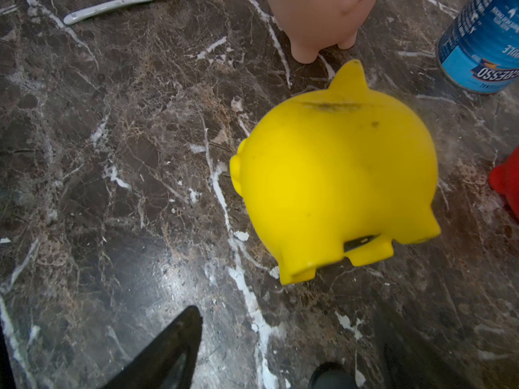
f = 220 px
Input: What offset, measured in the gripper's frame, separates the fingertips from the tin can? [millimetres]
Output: right 177; up 117; forward 155
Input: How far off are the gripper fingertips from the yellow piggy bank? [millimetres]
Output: 66
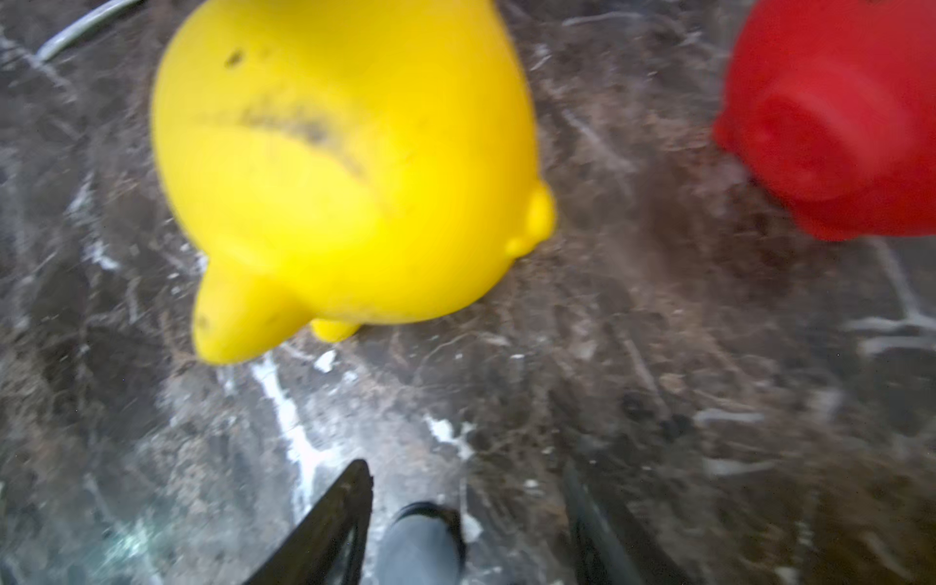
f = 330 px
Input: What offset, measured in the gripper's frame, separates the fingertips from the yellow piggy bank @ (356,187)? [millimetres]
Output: left 25; up 75; forward 10
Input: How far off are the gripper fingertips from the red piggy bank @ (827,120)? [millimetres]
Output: 135
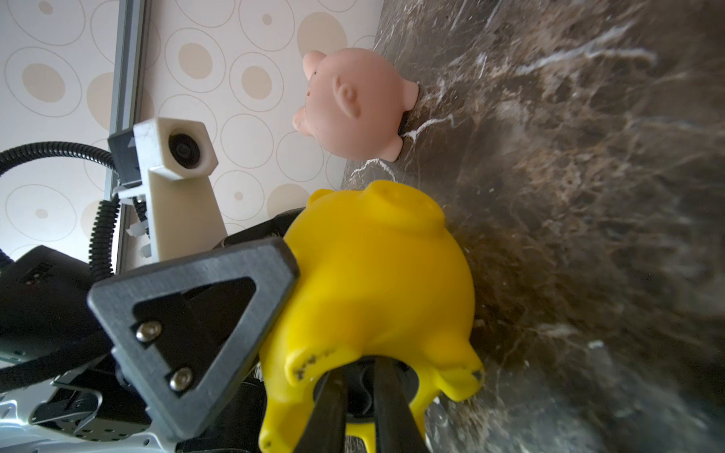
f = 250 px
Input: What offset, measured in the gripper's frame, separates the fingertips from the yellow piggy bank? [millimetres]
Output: right 6; up 28; forward 6
